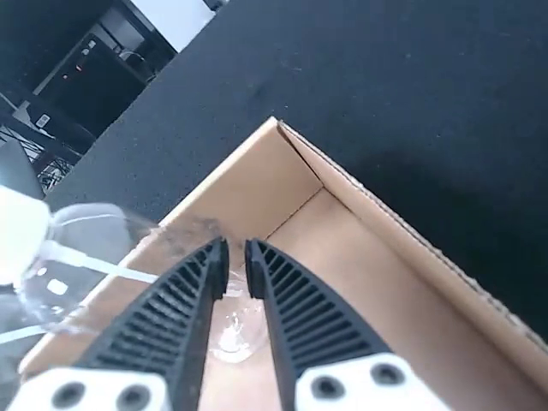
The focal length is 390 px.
The depth of the spot at (521, 213) is 0.135 m.
The distance between the lens and the spot at (486, 101) is 0.158 m.
The spot at (405, 98) sits 0.179 m from the camera.
